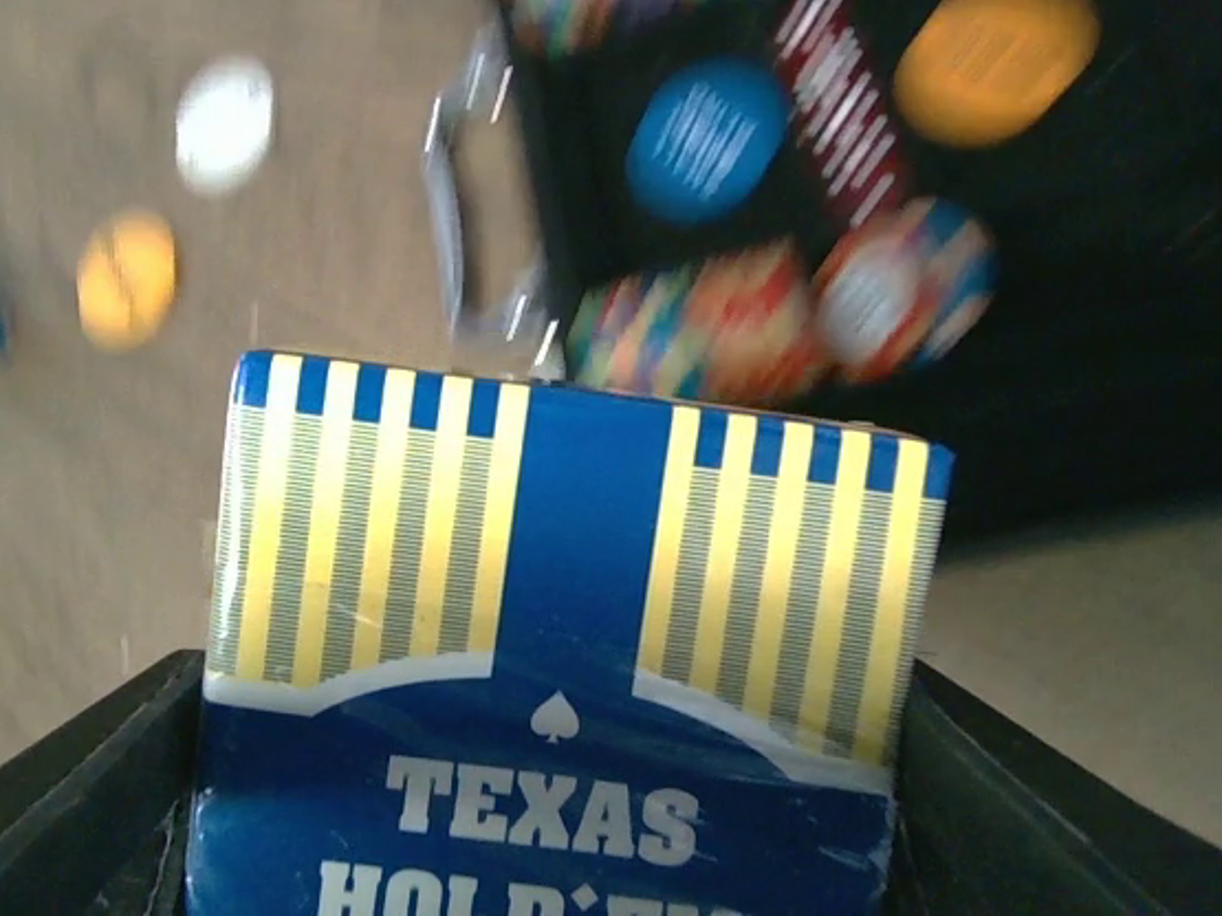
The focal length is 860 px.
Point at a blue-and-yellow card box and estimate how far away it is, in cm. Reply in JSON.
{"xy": [562, 650], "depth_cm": 7.3}
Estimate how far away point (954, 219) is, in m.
0.24
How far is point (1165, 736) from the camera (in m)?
0.21
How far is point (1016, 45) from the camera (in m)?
0.27
